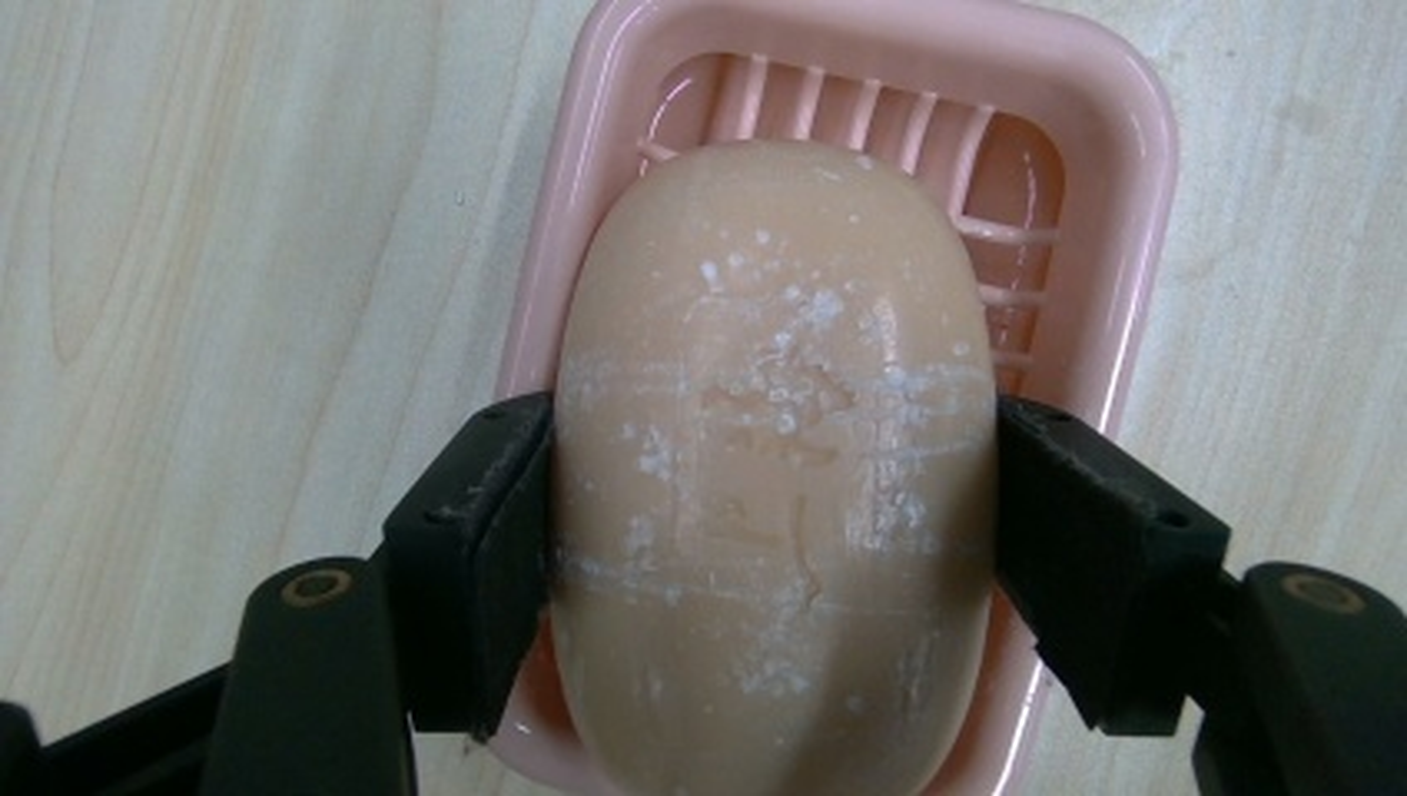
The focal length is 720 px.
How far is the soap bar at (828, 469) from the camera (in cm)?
8.2
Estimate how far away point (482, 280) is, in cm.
13.3
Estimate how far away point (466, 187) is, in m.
0.132
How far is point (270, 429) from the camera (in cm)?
13.6
